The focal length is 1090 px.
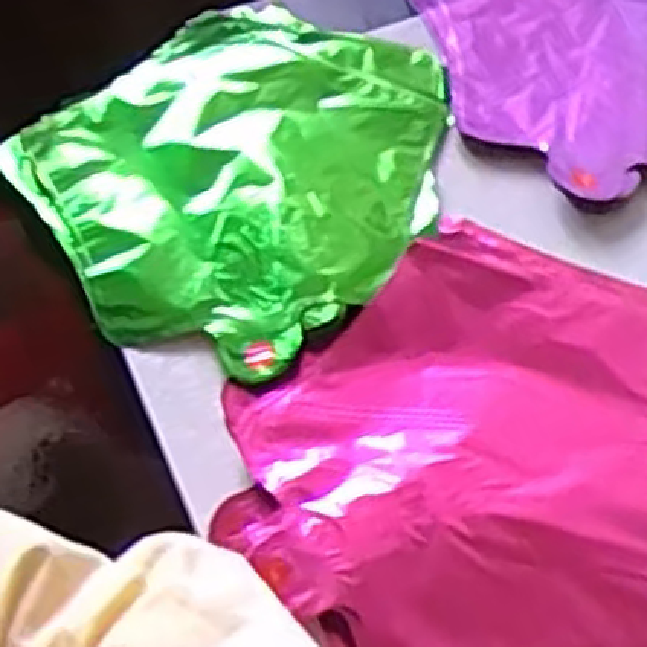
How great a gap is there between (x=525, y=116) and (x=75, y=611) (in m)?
0.416

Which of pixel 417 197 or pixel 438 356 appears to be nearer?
pixel 438 356

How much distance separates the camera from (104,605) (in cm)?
36.8

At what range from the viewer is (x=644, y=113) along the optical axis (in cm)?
65.5

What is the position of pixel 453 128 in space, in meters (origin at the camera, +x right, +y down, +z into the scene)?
(0.080, -0.119, 0.662)

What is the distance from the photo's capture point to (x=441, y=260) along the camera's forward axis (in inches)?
23.39

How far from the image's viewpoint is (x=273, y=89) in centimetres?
68.3

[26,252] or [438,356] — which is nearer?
[438,356]

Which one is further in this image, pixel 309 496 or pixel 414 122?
pixel 414 122

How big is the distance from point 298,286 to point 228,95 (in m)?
0.167

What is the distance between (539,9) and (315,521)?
1.307 ft

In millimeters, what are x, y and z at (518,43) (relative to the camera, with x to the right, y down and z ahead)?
(127, -182, 702)

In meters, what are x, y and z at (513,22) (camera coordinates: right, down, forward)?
(0.127, -0.201, 0.718)

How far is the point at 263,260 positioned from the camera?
0.597 m

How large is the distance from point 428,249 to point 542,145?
10.4cm

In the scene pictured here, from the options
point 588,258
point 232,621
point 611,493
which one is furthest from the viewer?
point 588,258

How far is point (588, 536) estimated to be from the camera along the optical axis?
50.1 centimetres

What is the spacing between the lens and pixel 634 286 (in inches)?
23.43

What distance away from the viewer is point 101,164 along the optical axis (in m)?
0.642

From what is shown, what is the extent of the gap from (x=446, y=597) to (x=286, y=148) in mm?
291

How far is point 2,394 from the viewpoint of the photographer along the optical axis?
1101 millimetres

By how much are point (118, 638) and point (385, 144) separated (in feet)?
1.241

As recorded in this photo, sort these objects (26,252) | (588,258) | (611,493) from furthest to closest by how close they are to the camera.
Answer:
(26,252) → (588,258) → (611,493)
